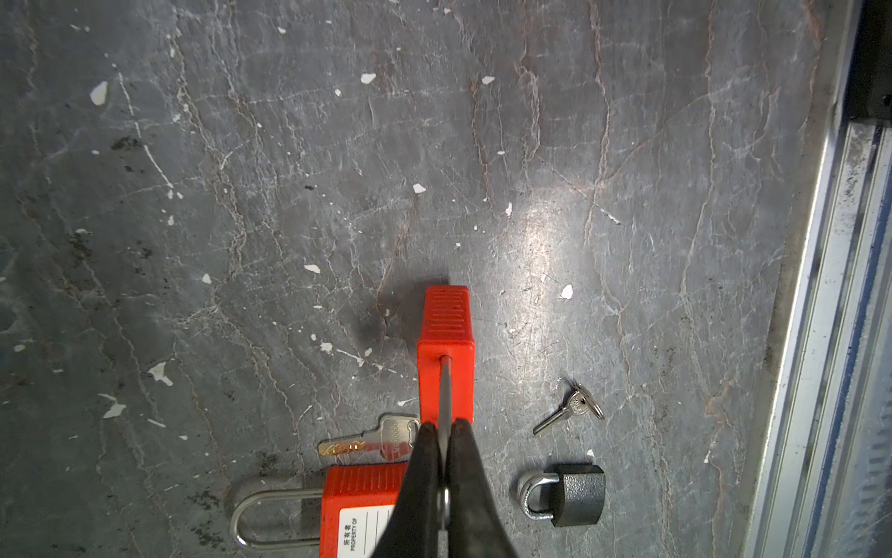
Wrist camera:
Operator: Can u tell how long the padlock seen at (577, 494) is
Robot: Approximately 2 in.
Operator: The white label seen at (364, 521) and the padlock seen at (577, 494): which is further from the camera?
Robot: The padlock lies farther out.
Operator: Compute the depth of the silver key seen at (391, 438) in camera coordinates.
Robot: 7 in from the camera.
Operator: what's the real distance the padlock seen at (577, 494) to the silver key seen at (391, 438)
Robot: 4 in or so.
